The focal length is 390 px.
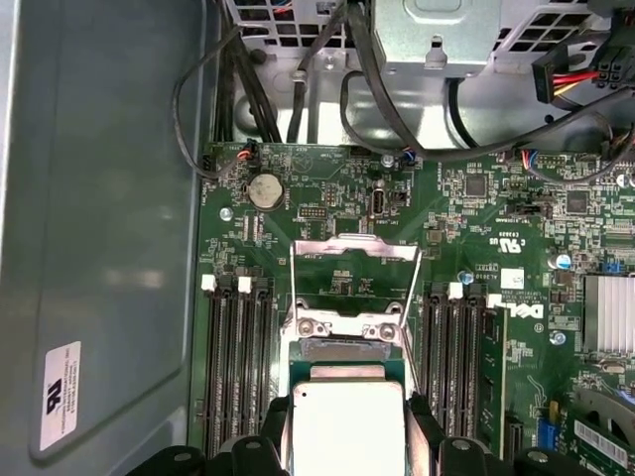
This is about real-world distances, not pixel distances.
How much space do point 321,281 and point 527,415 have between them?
140 millimetres

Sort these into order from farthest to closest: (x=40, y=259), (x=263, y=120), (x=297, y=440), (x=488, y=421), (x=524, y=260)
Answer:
(x=263, y=120) → (x=524, y=260) → (x=488, y=421) → (x=297, y=440) → (x=40, y=259)

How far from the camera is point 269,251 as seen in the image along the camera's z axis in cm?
23.4

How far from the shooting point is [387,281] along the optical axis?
23.0cm

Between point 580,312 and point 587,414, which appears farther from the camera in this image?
point 580,312

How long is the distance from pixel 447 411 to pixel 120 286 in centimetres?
18.4

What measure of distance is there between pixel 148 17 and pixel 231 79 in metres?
0.085

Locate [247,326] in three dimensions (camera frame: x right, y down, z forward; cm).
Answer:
(-4.0, 4.8, 23.0)

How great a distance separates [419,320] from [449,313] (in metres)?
0.018

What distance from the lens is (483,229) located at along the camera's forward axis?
22.8 centimetres

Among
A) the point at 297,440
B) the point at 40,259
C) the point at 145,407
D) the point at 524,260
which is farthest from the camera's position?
the point at 524,260

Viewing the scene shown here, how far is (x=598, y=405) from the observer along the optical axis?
7.21 inches

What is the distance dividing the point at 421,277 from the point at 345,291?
0.044 metres

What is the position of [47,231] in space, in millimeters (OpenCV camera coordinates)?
(-80, -4, 116)

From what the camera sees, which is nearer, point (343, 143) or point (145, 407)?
point (145, 407)

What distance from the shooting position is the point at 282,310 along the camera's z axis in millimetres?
232

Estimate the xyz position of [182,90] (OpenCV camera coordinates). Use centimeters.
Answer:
(-7.1, -8.1, 20.8)

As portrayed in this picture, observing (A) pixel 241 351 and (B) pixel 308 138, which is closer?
(A) pixel 241 351

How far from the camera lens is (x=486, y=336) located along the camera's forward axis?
21.4 cm

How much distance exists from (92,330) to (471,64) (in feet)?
0.572

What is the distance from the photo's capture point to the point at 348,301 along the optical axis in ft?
0.755

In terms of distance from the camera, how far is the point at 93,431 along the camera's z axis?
144mm

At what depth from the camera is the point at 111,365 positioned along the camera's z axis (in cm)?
15.4
